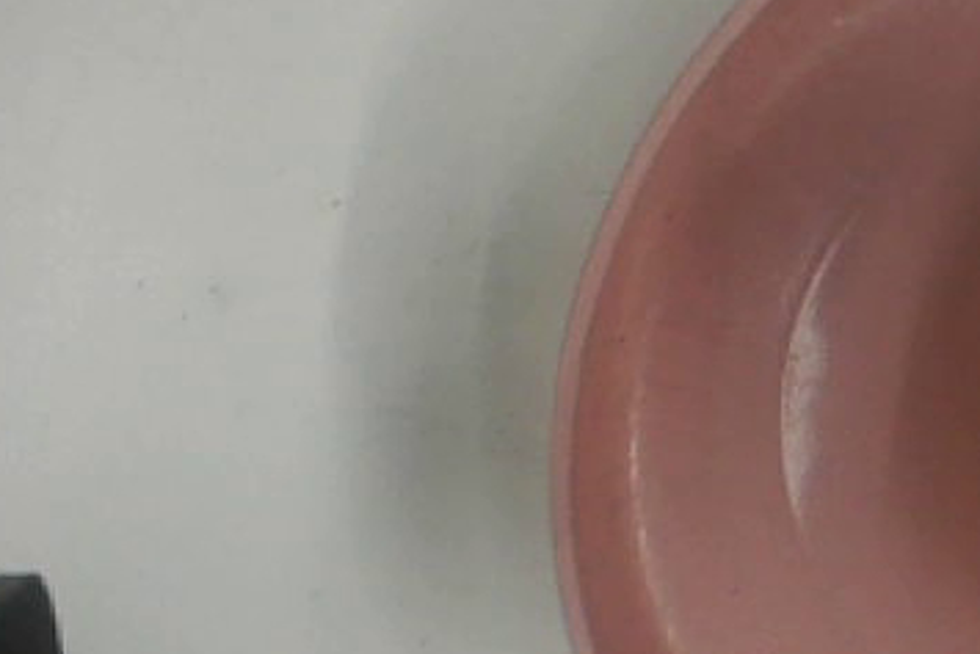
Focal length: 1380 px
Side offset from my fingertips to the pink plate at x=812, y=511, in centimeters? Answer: right by 5.1 centimeters
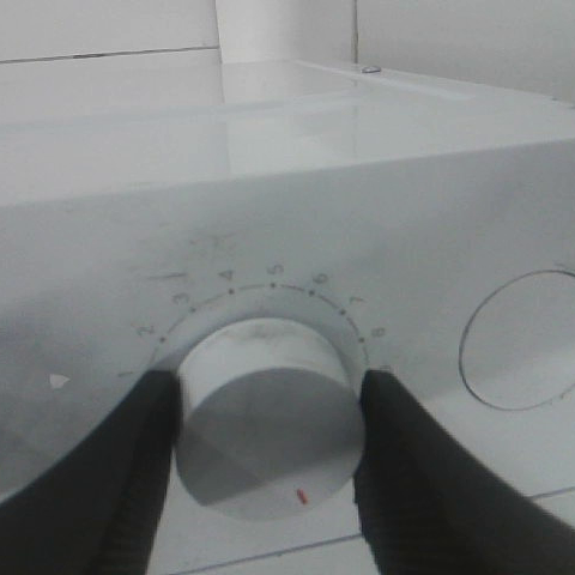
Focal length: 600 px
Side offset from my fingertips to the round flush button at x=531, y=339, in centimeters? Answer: right by 5.7 centimeters
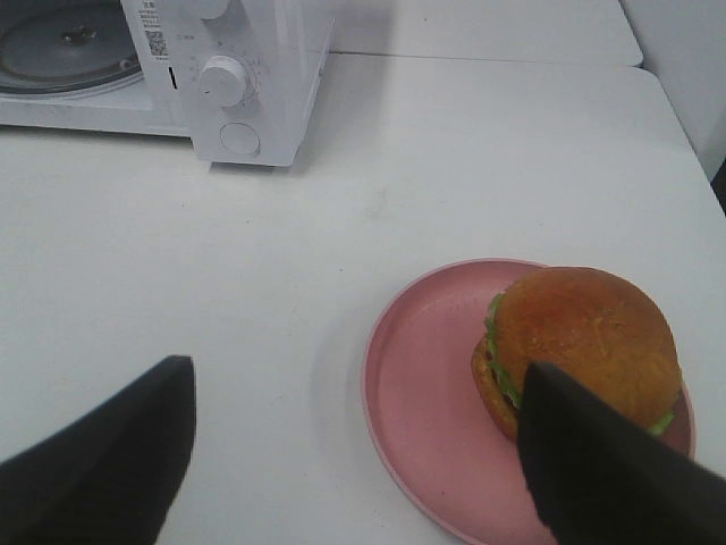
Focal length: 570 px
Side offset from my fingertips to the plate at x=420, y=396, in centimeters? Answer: right by 4.2 centimeters
